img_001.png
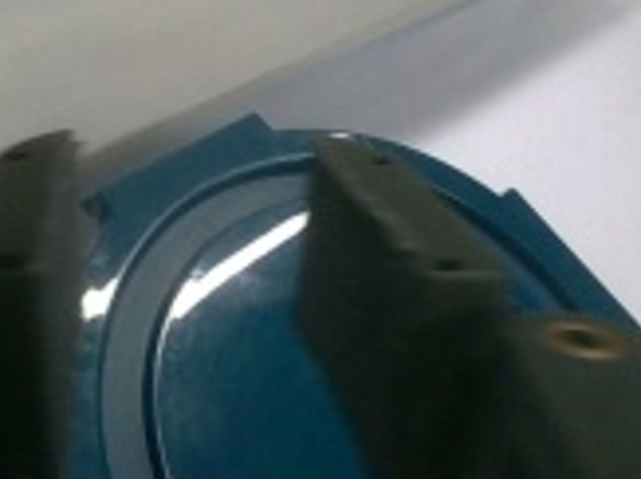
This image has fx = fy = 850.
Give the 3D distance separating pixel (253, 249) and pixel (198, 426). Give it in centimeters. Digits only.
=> 4
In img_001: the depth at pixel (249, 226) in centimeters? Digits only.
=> 20
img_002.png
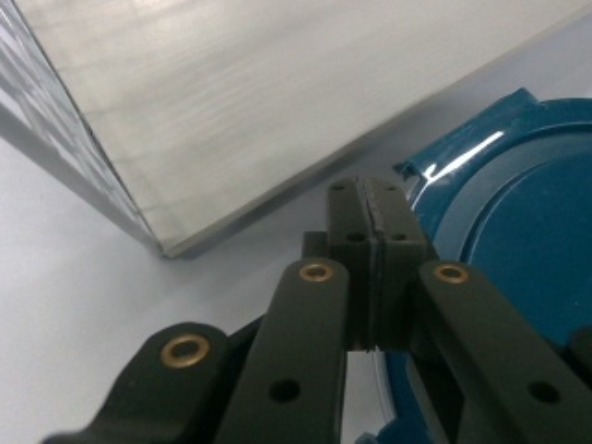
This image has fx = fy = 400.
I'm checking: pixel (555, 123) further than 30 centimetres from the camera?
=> no
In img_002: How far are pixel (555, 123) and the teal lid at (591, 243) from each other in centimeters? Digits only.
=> 4
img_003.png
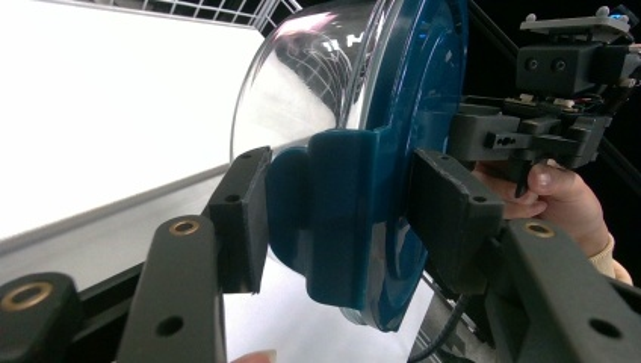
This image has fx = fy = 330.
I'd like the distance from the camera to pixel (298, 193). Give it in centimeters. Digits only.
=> 11
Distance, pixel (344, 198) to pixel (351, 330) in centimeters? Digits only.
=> 41
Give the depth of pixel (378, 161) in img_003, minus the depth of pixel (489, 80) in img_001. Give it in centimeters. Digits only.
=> -27
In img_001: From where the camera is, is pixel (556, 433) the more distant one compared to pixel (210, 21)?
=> no
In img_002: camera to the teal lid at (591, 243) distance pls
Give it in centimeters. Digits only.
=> 11
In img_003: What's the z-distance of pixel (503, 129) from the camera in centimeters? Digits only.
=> 17
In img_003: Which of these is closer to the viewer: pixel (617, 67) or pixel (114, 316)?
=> pixel (114, 316)
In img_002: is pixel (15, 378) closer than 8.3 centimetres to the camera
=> no
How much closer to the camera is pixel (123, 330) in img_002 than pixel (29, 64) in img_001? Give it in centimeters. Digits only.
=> 10
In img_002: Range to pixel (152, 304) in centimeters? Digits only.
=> 16
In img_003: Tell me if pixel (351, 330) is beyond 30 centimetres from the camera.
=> yes
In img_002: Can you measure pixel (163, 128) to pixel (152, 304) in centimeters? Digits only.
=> 7
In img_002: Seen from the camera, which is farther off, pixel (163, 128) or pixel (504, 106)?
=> pixel (163, 128)
